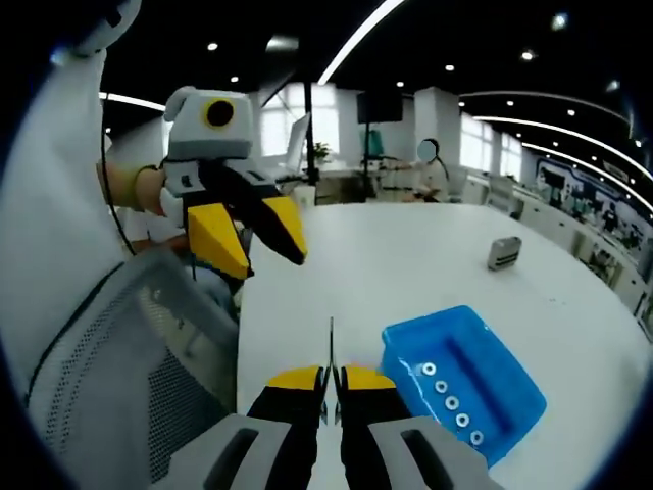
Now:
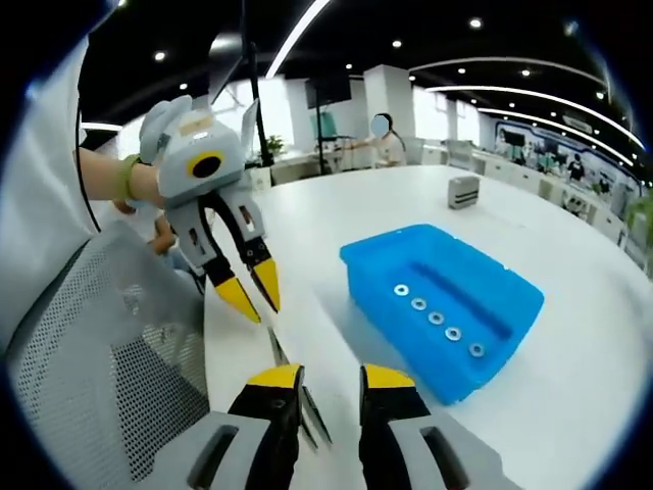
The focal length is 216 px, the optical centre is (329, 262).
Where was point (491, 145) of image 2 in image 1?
[531, 182]
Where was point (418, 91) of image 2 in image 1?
[466, 118]
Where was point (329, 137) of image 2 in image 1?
[375, 156]
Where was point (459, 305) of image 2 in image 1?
[475, 391]
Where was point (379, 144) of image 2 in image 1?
[423, 169]
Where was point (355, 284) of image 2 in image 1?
[389, 364]
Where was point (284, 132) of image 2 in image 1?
[330, 141]
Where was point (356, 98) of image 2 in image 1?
[406, 118]
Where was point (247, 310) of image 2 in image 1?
hidden
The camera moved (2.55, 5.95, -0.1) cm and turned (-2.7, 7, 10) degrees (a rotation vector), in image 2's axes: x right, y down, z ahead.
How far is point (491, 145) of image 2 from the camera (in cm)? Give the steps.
Same point in image 1: (531, 182)
Lens distortion: too large to triangulate
Estimated depth ≈ 481.5 cm
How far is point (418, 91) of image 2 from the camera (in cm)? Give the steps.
Same point in image 1: (466, 118)
Lens distortion: too large to triangulate
Estimated depth ≈ 365.4 cm
